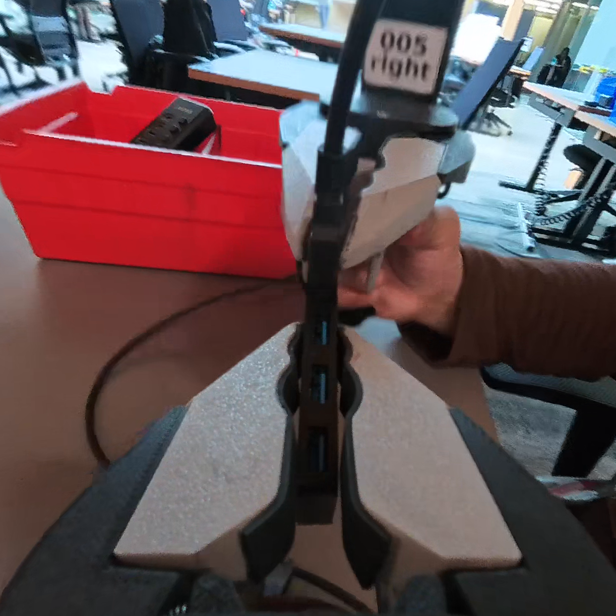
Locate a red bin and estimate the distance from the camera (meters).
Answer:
(131,191), 0.328 meters

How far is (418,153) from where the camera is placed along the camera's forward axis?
18.3 centimetres

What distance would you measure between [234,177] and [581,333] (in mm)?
295

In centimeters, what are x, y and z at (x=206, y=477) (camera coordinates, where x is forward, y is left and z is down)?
(7.4, 1.9, 3.3)

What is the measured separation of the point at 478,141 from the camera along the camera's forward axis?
519.4 centimetres

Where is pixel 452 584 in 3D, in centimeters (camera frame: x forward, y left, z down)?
(5.5, -2.2, 4.2)

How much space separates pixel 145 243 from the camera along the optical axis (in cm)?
35.7

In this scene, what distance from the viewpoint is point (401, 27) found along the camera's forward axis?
0.725ft

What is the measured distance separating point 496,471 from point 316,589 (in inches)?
5.38

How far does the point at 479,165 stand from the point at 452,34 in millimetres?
4623

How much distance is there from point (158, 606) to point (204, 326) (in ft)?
0.886

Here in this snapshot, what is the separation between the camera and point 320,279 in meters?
0.133

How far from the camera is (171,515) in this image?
0.218ft

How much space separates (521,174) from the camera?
4227 millimetres

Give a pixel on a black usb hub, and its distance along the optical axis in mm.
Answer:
(317,406), 108 mm

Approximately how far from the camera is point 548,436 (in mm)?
1285
